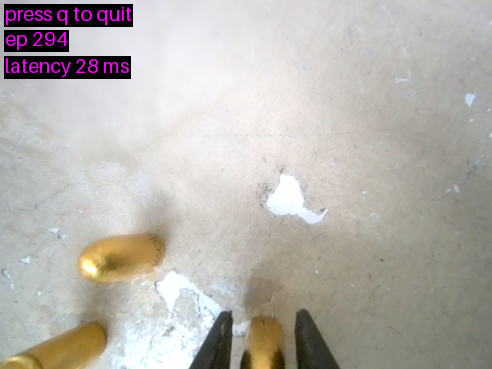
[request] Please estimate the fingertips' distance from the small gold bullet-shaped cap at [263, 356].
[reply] Right now, the small gold bullet-shaped cap at [263, 356] is 1.3 cm from the gripper tips.
